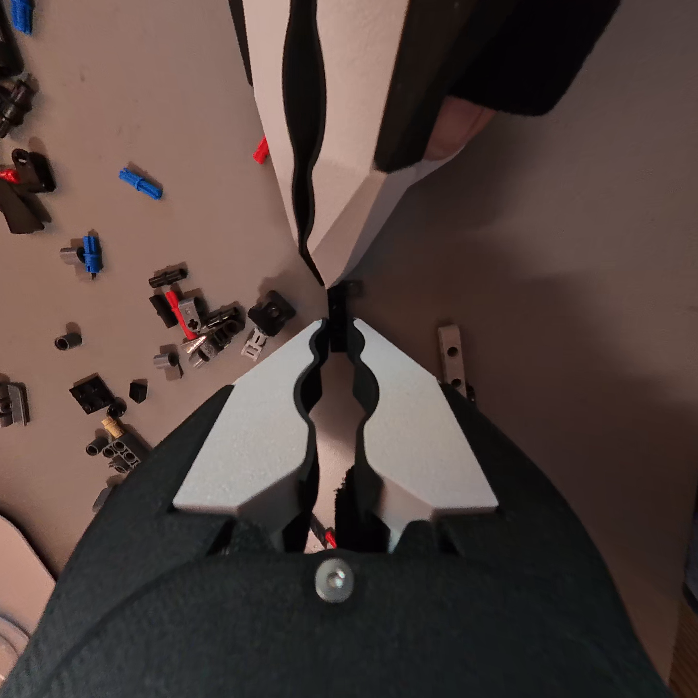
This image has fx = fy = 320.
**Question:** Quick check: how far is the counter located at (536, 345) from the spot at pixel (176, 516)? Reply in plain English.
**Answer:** It's about 15.9 centimeters.

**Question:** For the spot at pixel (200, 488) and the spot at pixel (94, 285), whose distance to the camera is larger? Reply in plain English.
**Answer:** My answer is the spot at pixel (94, 285).

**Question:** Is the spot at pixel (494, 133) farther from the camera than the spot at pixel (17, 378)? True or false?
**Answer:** false

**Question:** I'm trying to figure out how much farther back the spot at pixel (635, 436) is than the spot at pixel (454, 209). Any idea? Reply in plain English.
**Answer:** About 3.2 centimeters.

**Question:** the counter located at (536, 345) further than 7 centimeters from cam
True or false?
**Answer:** true

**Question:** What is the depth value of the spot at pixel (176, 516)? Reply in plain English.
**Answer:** Close to 6.0 centimeters.

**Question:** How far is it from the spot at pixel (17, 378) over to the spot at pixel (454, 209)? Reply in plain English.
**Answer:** roughly 23.2 centimeters

